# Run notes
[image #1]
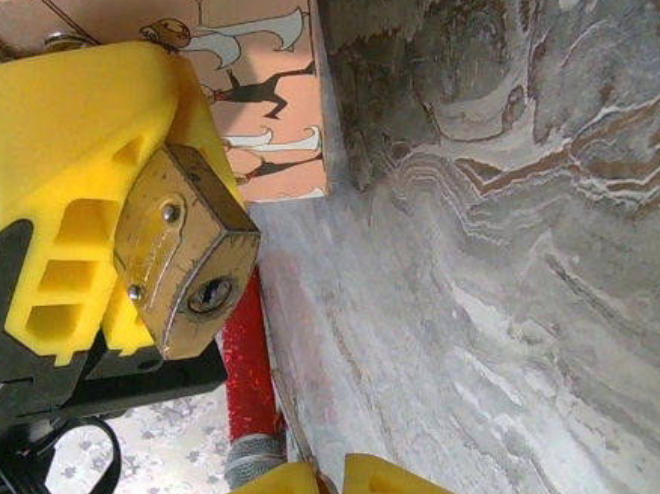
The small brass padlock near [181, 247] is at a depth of 0.10m.
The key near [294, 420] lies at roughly 0.41m from the camera.
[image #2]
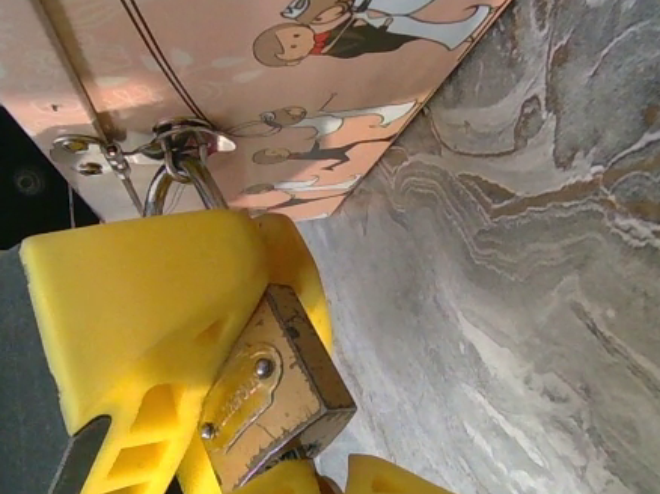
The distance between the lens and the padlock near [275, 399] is 0.09m.
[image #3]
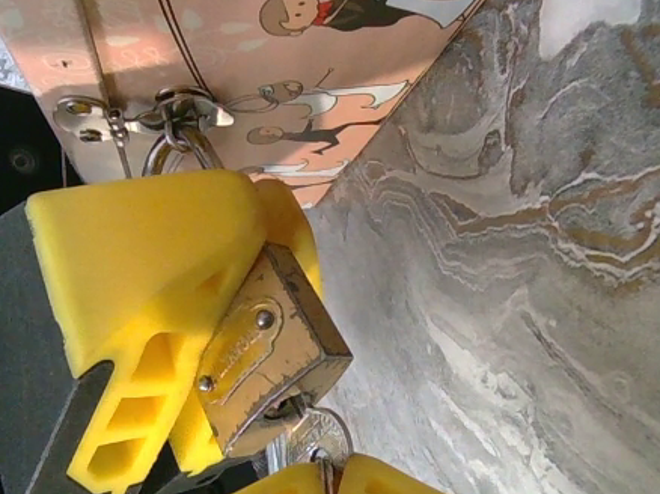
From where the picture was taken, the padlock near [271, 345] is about 0.10m away.
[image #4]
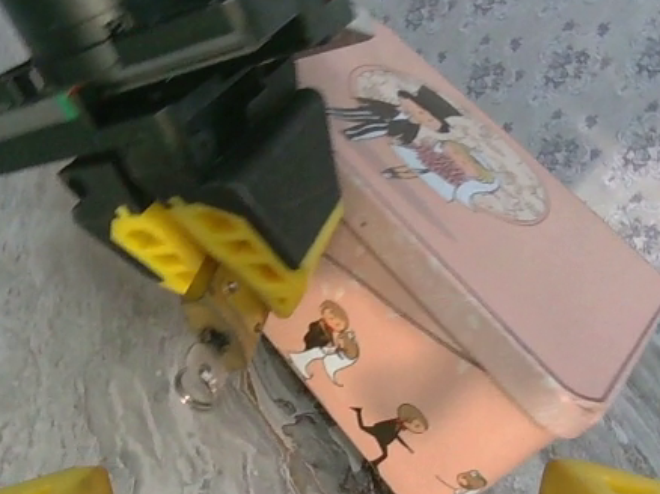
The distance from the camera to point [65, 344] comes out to 0.21m.
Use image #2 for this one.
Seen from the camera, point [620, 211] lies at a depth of 0.08m.
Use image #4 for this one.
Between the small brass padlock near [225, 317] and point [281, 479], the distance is 0.09m.
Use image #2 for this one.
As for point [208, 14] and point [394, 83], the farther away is point [394, 83].
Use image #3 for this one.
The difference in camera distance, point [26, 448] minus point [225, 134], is -0.05m.
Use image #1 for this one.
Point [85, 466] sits 0.61m from the camera.
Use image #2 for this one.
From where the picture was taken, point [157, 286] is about 0.09m away.
